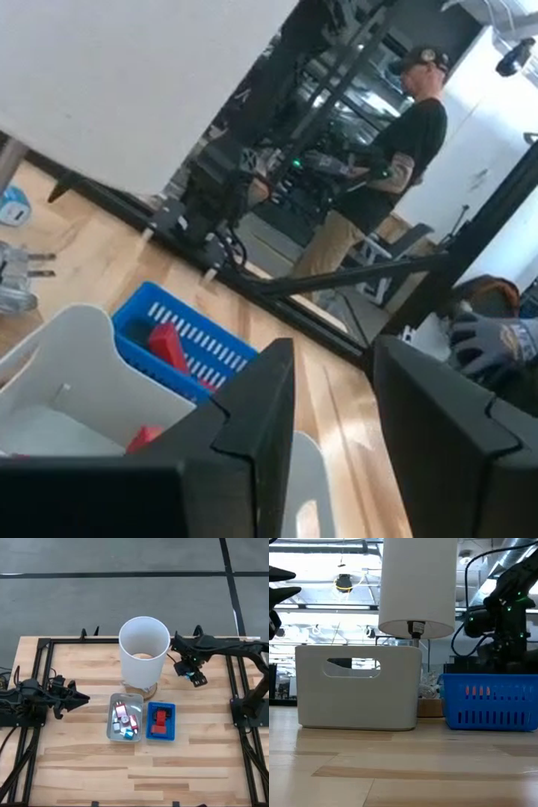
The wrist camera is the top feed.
From the spot at pixel x=143, y=332 to the plug at pixel x=14, y=280 it is 132 mm.
Along the camera's viewing axis, the plug at pixel x=14, y=280 is 316 mm out.
Comparing the spot at pixel x=533, y=107 with the spot at pixel x=425, y=436, the nearer to the camera is the spot at pixel x=425, y=436.
The straight-line distance between the spot at pixel x=282, y=467 and the spot at pixel x=533, y=107 is 4602 mm.
Seen from the camera, the spot at pixel x=84, y=126 lies at a depth of 210 mm.
